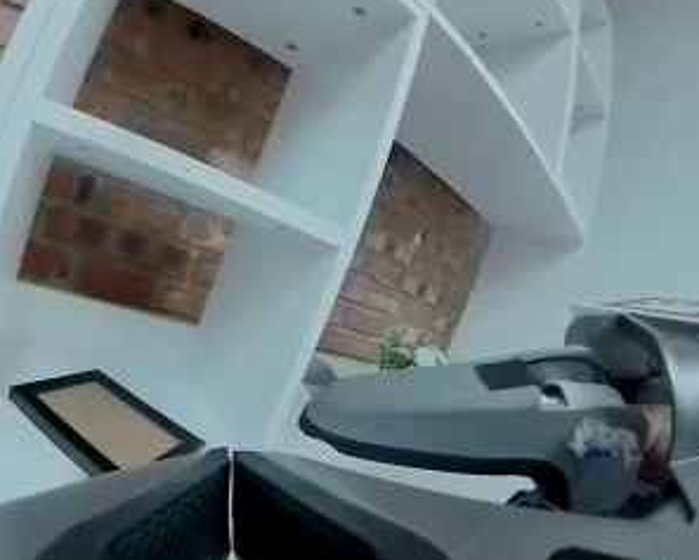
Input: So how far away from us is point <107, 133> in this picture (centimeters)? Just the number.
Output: 17
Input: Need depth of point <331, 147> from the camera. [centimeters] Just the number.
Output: 37
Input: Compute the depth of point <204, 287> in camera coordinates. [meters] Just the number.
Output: 0.56
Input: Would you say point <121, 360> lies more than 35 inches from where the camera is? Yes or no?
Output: No
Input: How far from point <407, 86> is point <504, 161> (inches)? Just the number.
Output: 14
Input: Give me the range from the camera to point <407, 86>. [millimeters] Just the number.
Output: 335
